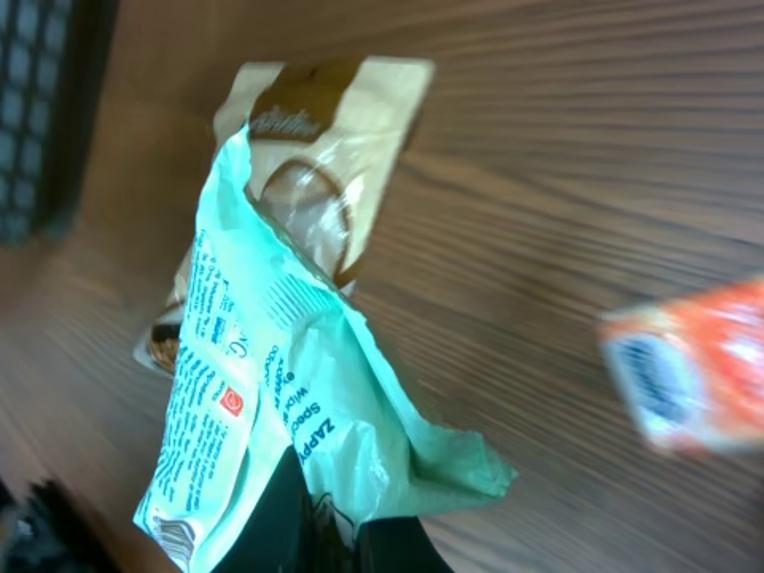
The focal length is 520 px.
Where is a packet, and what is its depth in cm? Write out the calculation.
Position in the image: (731, 357)
Opposite edges: (726, 287), (749, 446)
Size in pixels = sqrt((749 - 726)^2 + (446 - 287)^2) = 161 px
Physical size: about 5.2 cm
Depth = focal length * physical size / size in pixels = 520 * 5.2 / 161 = 16.8 cm
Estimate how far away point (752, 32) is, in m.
0.194
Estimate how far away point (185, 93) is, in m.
0.412
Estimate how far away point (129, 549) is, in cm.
41.0
